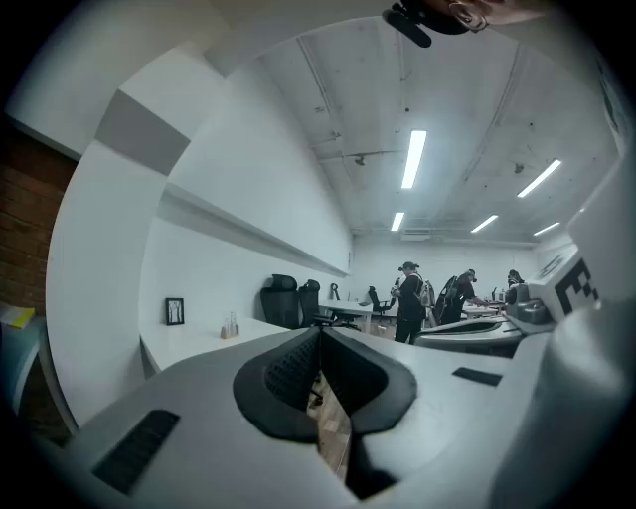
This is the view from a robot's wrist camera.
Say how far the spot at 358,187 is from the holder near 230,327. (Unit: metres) 3.07 metres
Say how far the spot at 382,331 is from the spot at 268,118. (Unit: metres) 4.60 metres
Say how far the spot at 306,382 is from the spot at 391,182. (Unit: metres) 3.26 metres
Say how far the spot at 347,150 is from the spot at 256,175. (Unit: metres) 1.62 metres
